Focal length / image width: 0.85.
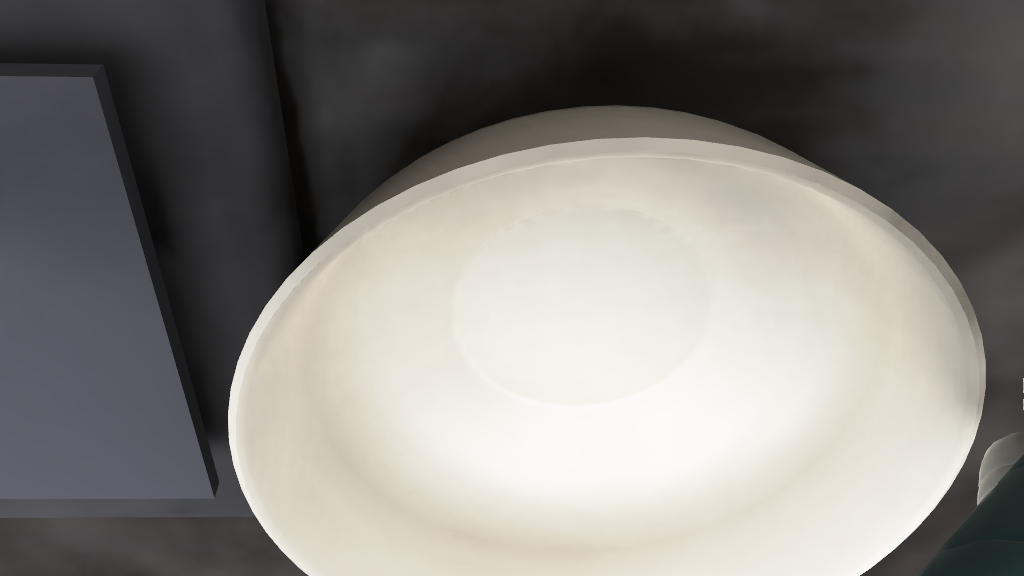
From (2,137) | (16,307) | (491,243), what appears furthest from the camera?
(491,243)

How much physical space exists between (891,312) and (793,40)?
0.060 m

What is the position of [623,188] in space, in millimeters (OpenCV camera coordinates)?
(24, -22, 191)

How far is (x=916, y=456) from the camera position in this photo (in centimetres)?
19.0

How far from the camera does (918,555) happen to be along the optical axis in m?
0.295

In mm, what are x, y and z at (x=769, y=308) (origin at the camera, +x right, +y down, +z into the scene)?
(62, 5, 210)

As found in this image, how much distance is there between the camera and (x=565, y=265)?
0.208 m

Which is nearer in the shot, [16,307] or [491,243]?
[16,307]

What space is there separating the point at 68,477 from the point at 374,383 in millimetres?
75

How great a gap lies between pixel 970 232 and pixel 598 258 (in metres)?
0.092

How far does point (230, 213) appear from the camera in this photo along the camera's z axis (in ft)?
0.603

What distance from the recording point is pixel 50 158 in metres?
0.156

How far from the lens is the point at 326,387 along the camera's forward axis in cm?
20.5

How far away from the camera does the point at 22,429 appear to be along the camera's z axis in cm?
19.8

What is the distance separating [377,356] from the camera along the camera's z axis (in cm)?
21.3

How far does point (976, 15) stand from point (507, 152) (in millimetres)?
111

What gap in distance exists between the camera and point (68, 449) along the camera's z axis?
0.664 feet

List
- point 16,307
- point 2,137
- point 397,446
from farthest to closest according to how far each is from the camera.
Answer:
point 397,446
point 16,307
point 2,137

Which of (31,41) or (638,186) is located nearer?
(31,41)

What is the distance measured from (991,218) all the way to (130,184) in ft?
0.630

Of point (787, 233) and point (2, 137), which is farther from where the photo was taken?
point (787, 233)

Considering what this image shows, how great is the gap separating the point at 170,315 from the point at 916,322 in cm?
15.2

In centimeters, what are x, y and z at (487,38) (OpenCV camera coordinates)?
(-0.5, -5.1, 18.0)
